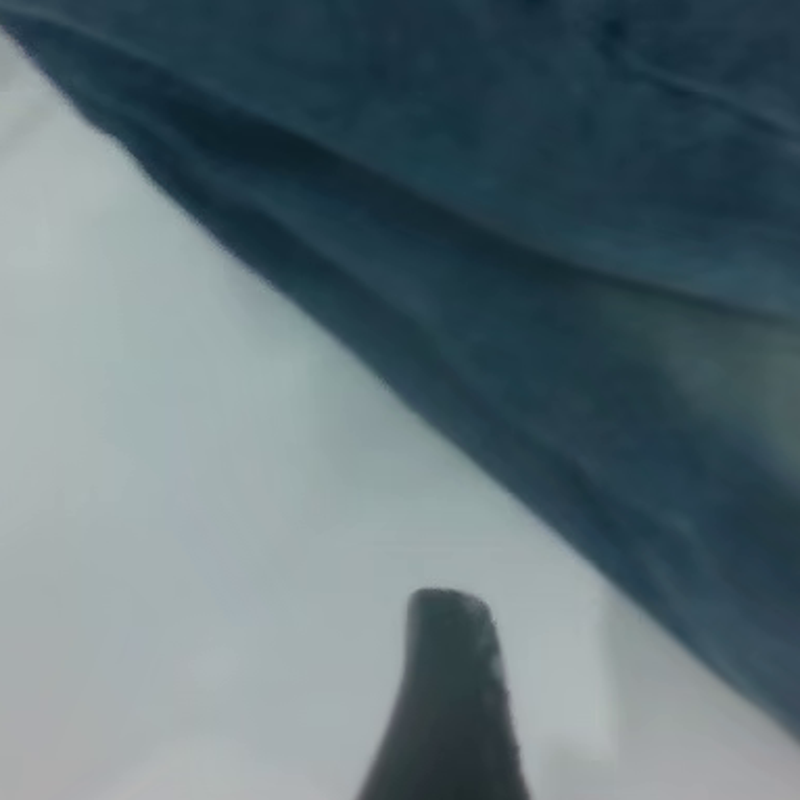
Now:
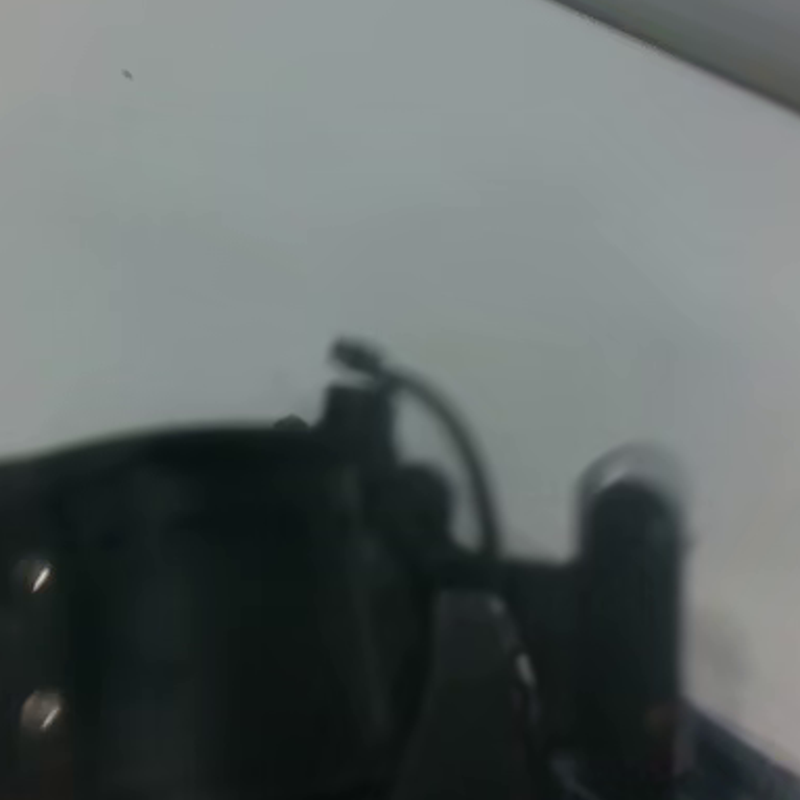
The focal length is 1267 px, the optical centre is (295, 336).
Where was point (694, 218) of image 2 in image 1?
out of view
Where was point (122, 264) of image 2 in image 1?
out of view
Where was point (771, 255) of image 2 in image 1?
out of view
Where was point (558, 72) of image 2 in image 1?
out of view
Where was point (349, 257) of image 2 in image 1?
out of view
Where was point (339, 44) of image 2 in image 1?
out of view
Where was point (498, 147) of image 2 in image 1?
out of view
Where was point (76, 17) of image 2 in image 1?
out of view
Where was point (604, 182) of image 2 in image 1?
out of view
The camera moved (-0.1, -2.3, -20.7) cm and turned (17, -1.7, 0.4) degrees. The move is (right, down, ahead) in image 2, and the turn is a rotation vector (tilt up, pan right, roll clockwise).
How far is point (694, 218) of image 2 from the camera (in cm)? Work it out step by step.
Same point in image 1: out of view, so can't triangulate
Depth by eye ≈ 56.8 cm
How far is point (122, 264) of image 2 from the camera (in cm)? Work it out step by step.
Same point in image 1: out of view, so can't triangulate
Depth by eye ≈ 65.3 cm
